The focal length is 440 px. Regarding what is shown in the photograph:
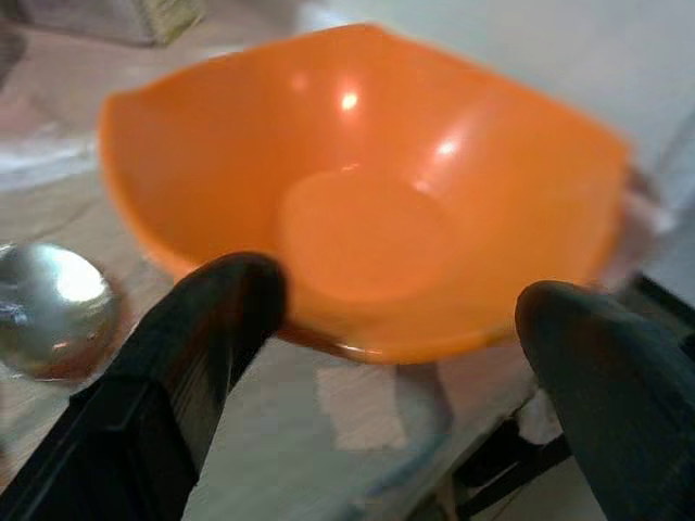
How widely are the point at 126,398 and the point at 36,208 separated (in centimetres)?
22.1

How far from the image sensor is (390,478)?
158 mm

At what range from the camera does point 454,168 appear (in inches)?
9.23

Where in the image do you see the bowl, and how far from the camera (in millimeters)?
[369, 205], 239 millimeters

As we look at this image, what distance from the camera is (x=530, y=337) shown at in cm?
9.8

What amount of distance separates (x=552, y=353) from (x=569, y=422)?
13 mm

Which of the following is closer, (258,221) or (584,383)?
(584,383)

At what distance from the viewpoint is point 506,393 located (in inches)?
7.29

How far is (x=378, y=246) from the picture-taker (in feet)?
0.73

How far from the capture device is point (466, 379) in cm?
18.7

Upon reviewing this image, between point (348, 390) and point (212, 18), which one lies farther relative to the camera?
point (212, 18)

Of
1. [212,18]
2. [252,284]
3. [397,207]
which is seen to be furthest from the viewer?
[212,18]

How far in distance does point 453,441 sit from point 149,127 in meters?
0.17

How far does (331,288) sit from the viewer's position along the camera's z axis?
0.20m

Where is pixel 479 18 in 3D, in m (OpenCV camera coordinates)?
(0.071, -0.132, 0.240)

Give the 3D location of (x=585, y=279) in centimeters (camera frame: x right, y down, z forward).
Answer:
(8.0, 0.7, 14.9)

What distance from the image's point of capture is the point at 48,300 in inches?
7.14

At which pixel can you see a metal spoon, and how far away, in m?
[49, 310], 0.178 m

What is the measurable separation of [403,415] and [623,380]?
0.383 ft
